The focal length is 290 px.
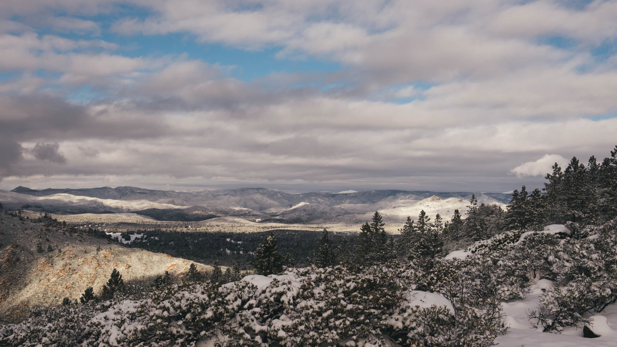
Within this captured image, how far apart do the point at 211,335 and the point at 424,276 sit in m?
17.9

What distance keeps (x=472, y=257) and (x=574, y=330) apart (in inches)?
681

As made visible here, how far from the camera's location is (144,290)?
36000 millimetres

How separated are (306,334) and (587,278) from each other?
19891 mm

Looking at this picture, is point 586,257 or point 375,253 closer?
point 586,257

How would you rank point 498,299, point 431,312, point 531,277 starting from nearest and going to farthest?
point 431,312, point 498,299, point 531,277

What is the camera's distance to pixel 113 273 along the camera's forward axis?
73625 mm

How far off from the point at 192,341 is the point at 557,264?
96.9 ft

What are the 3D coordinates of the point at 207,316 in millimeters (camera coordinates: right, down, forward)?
(-6030, 8569, 17047)

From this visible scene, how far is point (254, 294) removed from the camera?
18922 mm

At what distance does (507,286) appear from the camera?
83.9 feet

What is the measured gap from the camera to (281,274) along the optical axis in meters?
23.2

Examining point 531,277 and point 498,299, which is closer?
point 498,299

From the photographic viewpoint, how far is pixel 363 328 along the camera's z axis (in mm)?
15992

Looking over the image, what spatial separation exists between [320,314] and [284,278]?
181 inches

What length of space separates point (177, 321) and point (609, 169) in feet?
298

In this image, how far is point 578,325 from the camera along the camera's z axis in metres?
17.7

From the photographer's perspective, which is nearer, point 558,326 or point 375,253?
point 558,326

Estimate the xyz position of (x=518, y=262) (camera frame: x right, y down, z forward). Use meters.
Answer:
(22.02, 9.32, 29.97)

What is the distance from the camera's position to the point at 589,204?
183ft

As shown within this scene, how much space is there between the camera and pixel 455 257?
3925 centimetres

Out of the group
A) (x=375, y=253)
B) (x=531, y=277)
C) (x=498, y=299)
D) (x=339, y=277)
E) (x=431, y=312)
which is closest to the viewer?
(x=431, y=312)

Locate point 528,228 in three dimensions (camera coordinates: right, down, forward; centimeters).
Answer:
(4450, 1109, 5775)
